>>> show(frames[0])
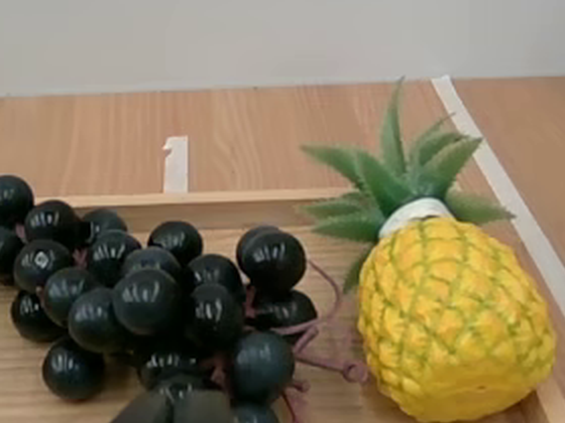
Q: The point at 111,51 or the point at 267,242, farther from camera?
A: the point at 111,51
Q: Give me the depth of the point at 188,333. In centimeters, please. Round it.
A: ~24 centimeters
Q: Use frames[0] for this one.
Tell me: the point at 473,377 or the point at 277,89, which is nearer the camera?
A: the point at 473,377
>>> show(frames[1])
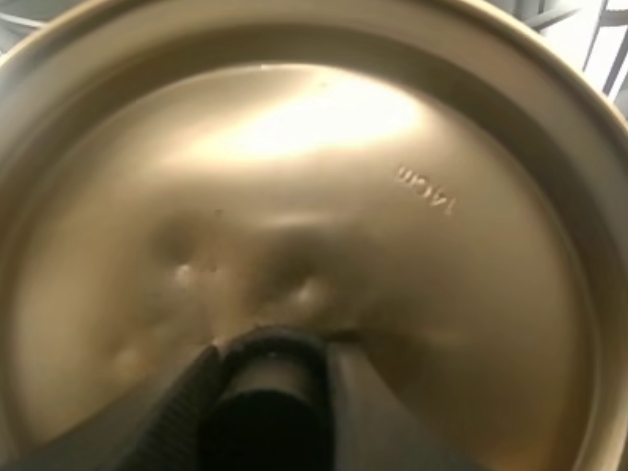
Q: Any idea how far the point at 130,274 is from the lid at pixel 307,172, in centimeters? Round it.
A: ~5 centimeters
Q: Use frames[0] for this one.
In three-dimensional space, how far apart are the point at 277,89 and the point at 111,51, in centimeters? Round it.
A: ~10 centimeters
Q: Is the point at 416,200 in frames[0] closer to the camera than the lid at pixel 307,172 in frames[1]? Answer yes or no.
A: no
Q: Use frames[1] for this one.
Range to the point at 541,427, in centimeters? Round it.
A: ~13 centimeters
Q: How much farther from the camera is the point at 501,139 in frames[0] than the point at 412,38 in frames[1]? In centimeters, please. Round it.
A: 31 centimeters
